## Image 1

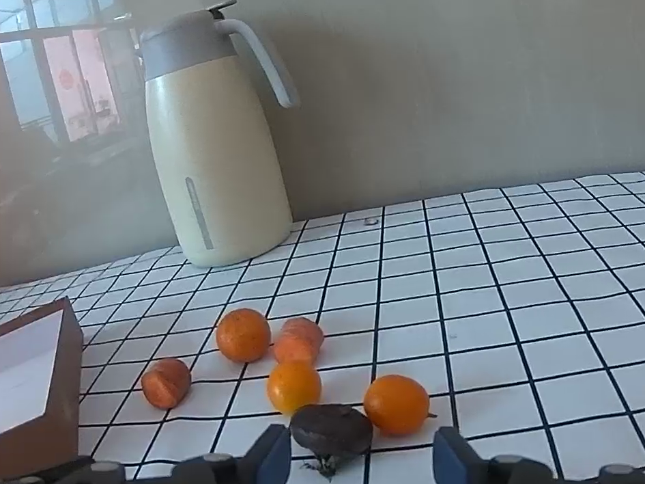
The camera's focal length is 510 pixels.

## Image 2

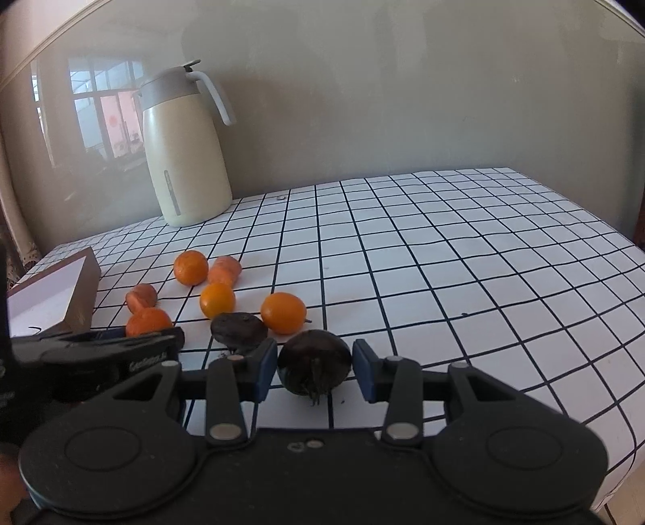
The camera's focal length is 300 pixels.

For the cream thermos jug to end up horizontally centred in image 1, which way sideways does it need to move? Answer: right
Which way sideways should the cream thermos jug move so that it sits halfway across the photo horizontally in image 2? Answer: right
